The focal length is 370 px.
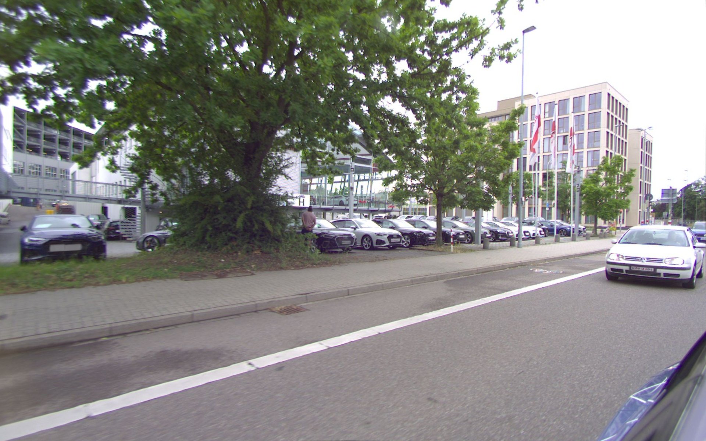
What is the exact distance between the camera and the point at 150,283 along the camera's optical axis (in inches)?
266

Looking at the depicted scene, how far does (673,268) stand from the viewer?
8272mm

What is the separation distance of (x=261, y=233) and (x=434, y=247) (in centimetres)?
834

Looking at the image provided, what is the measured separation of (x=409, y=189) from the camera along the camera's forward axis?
1666 centimetres

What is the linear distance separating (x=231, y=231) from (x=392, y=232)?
26.5 feet

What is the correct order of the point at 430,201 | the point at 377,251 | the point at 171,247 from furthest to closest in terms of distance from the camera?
1. the point at 430,201
2. the point at 377,251
3. the point at 171,247

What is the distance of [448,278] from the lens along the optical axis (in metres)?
9.26

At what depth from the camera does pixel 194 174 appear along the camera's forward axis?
33.1 feet

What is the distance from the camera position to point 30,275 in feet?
22.2

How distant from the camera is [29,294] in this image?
18.7 feet

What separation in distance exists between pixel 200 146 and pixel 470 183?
12.1m

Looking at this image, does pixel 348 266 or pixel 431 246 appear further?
pixel 431 246

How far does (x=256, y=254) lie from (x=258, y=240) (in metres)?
0.61

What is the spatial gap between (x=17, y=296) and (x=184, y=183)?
5197 millimetres

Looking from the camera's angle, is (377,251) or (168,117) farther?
(377,251)

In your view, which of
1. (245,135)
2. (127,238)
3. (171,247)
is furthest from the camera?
(127,238)

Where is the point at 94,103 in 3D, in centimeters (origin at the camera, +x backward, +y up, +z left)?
(-508, 151, 353)

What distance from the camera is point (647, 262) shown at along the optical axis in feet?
28.2

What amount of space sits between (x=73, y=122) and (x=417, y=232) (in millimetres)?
13892

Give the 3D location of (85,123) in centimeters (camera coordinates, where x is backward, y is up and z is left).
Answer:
(-1169, 287, 841)

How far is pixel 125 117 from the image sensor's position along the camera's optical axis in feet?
30.1

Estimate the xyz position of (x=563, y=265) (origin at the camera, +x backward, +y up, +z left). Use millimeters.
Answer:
(-12416, -1606, -7315)

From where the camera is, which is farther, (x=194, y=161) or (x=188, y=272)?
(x=194, y=161)
